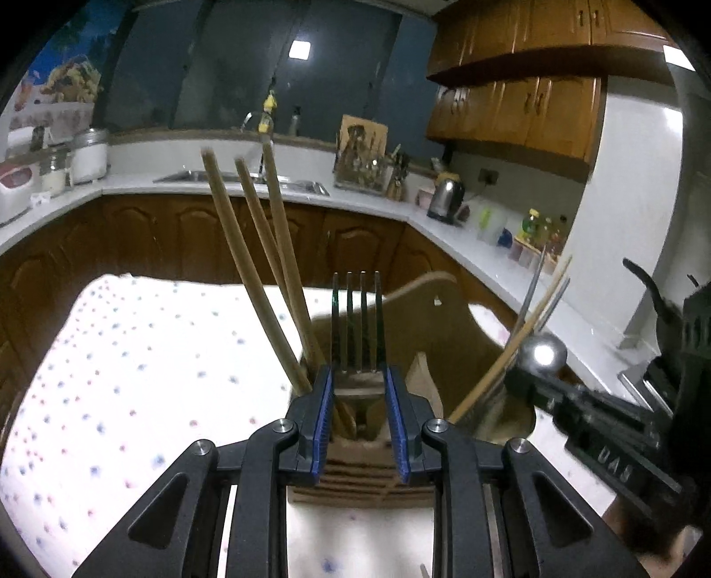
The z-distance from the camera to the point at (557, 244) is 90 centimetres.
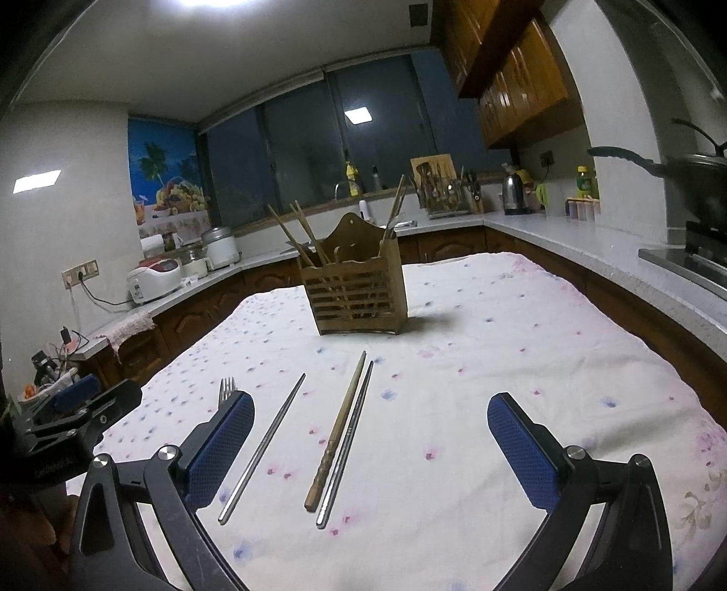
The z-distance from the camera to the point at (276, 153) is 200 centimetres.
